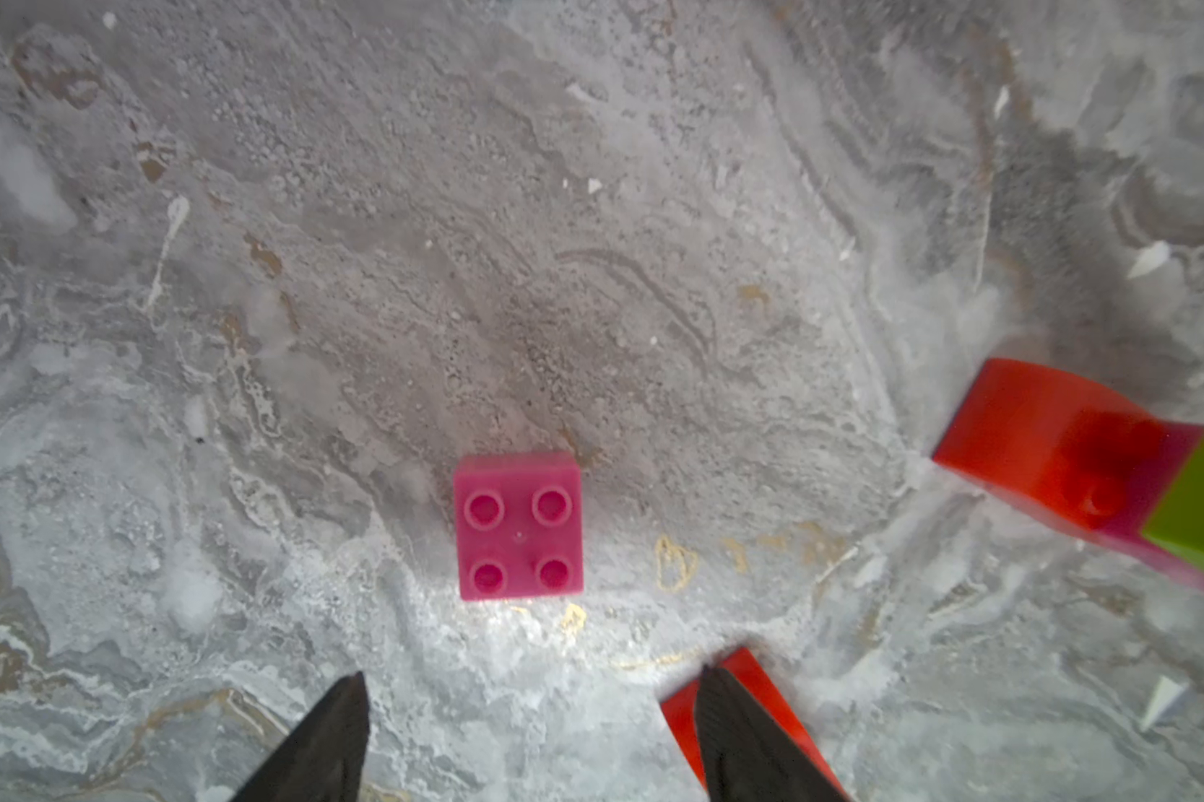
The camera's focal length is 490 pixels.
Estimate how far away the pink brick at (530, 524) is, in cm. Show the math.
Physical span: about 3.1 cm
Edge pixels: (455, 529), (582, 522)
Span in pixels = sqrt((582 - 455)^2 + (529 - 522)^2) = 127 px
Distance from the camera = focal length * physical span / span in pixels = 490 * 3.1 / 127 = 12.0 cm
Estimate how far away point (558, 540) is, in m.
0.117
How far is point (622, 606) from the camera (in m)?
0.142
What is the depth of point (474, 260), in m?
0.128
